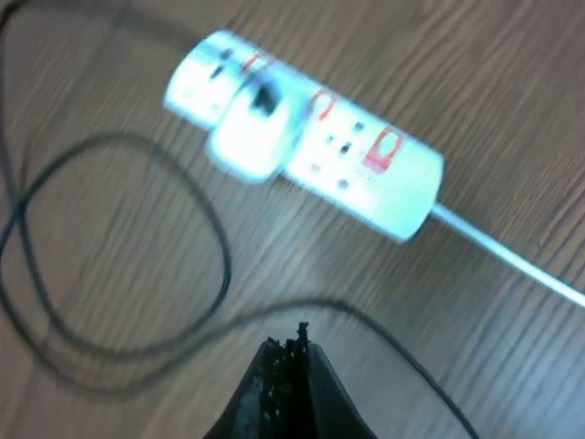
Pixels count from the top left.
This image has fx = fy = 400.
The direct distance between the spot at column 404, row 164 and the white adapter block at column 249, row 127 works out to 10.7 centimeters.
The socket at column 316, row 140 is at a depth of 27.4 centimeters.
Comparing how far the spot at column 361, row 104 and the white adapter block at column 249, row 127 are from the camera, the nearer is the white adapter block at column 249, row 127.
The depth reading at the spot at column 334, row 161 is 27.4 centimeters.
